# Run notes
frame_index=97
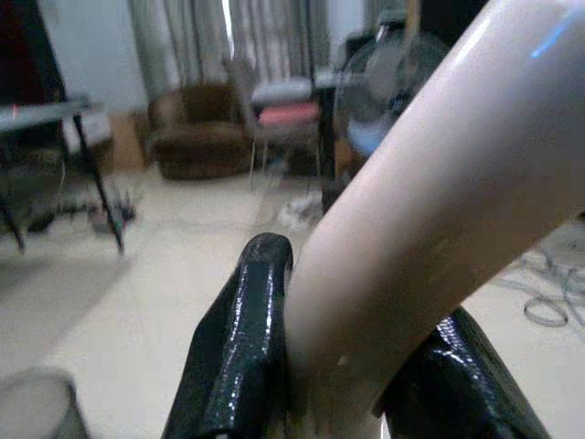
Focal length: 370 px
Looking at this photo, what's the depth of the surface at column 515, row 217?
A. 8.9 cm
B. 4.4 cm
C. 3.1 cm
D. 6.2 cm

D.

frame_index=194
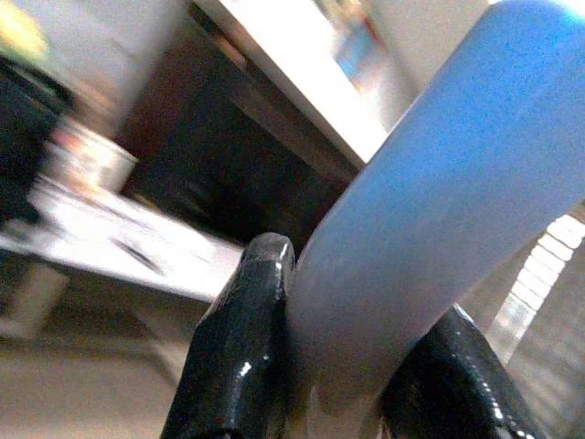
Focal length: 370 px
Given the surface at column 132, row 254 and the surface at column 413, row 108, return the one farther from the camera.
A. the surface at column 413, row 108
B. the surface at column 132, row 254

B.

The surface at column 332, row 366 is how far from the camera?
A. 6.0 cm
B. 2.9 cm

A.

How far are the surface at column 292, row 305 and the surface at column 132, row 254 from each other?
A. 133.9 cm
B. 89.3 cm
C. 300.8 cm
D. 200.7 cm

B.

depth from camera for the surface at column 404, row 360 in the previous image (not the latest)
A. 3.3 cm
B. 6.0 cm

B.

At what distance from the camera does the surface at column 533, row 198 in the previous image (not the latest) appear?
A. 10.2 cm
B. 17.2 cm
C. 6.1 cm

C.

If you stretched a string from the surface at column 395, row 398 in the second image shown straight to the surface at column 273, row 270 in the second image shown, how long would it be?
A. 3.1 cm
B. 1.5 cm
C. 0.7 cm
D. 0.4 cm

A.

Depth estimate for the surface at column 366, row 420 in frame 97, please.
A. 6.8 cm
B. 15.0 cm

A.

